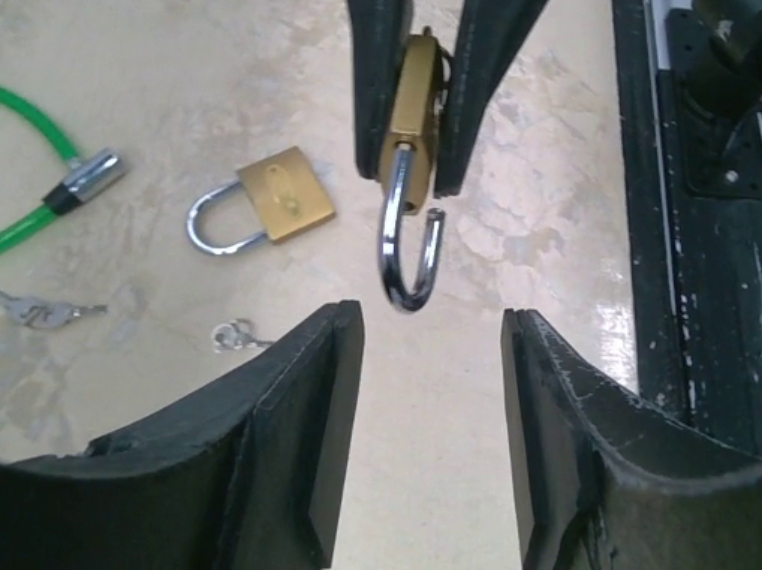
Centering the tool tip on the small key at [24, 308] calls for a sideways translation of 0.291 metres left.
Centering the tool tip on the lock at [280, 184] calls for a sideways translation of 0.129 metres left.
The depth at the small key at [24, 308] is 0.435 metres.
